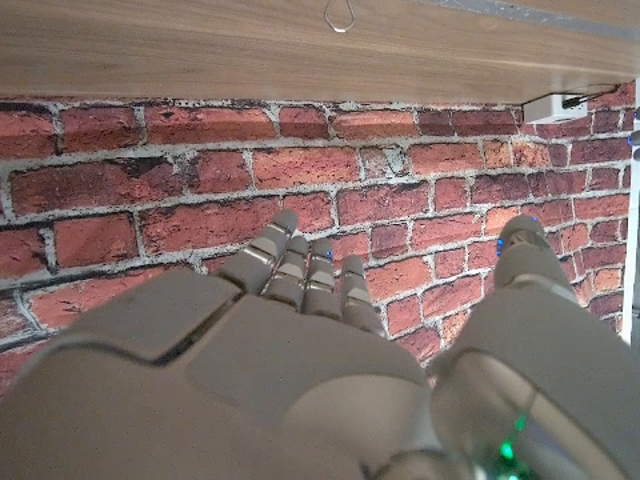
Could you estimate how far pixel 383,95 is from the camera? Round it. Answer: Approximately 0.53 m.
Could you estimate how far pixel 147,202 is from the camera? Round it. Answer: Approximately 0.44 m.
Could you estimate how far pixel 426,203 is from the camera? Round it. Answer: Approximately 0.57 m.
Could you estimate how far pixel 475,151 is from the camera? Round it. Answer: Approximately 0.61 m.
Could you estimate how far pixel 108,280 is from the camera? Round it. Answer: Approximately 0.42 m.
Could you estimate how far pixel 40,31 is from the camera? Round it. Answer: Approximately 0.29 m.
